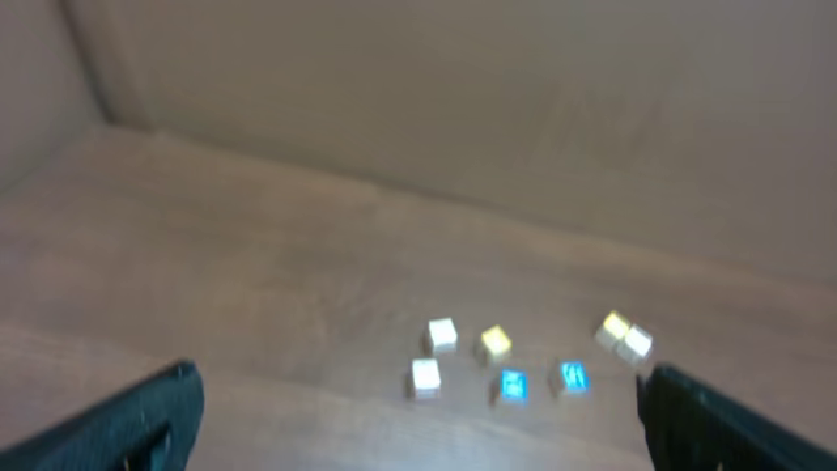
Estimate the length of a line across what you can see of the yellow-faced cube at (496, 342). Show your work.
Real span ≈ 4.2 cm
Edges: (496, 326), (496, 360)
Span in the image = 360 - 326 = 34 px
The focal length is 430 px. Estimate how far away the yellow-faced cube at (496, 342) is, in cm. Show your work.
Depth = focal length × real span / span in the image = 430 × 4.2 / 34 = 53.1 cm
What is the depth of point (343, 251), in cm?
62.4
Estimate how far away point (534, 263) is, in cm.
67.7
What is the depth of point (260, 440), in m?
0.43
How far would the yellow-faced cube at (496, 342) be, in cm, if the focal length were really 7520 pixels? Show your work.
Depth = focal length × real span / span in the image = 7520 × 4.2 / 34 = 928.9 cm
